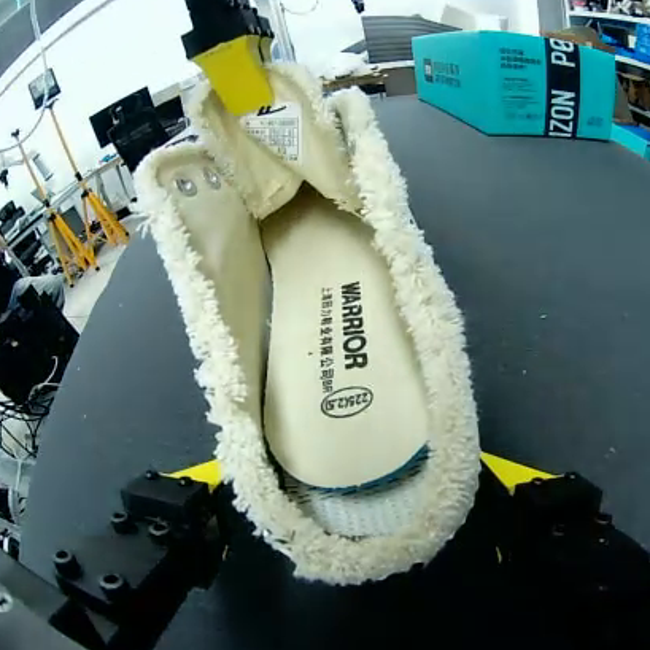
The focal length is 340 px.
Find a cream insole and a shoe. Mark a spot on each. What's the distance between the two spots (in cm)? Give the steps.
Cream insole: at (344, 386), depth ≈ 9.8 cm
Shoe: at (320, 310), depth ≈ 11.8 cm
Difference in the image plane ≈ 2.5 cm
Depth difference = 11.8 − 9.8 = 2.0 cm
Total distance = √(difference in the image plane² + depth difference²) = √(2.5² + 2.0²) = 3.2 cm
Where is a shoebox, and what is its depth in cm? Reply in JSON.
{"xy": [506, 83], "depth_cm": 29.5}
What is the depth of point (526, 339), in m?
0.141
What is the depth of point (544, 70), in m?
0.273
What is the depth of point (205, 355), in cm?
8.0
